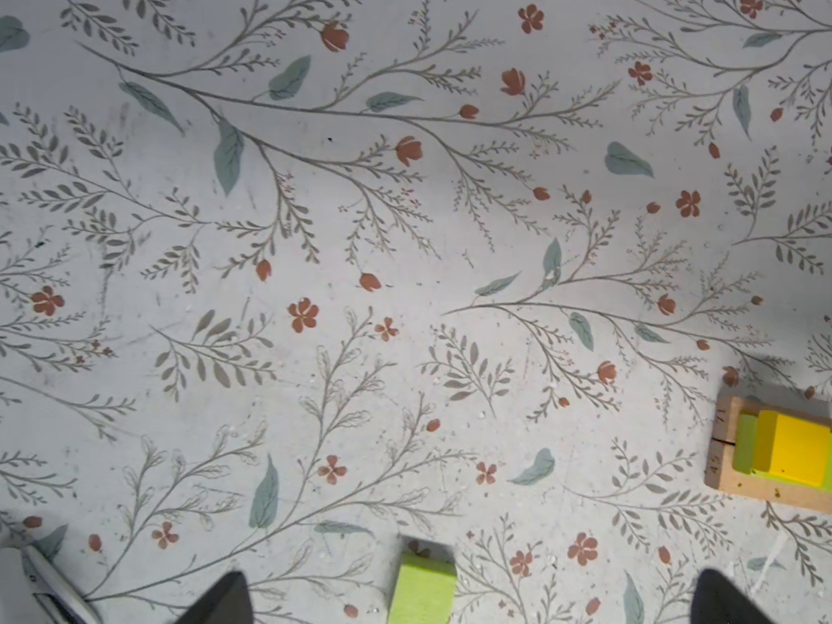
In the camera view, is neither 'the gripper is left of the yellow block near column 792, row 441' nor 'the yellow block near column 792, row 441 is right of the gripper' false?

Yes

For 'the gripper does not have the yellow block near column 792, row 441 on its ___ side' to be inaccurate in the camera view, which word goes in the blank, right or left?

Right

